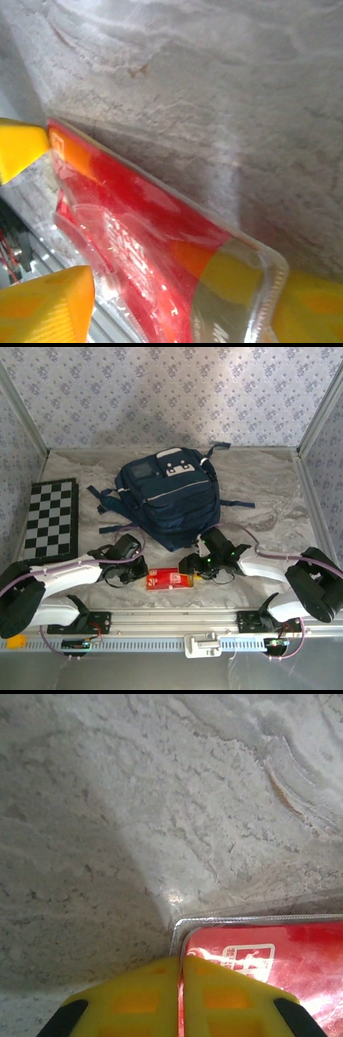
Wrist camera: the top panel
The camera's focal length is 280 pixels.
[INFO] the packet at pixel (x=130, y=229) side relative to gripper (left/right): Left
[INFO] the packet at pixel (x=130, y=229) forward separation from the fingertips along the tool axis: 2 cm
